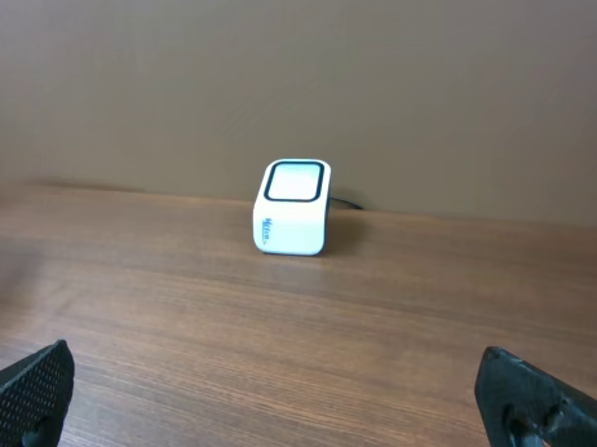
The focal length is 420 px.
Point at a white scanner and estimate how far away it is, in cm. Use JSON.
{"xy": [292, 199], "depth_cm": 52.5}
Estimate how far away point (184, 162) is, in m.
0.716
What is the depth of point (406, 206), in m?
0.621
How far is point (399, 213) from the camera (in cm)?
61.9
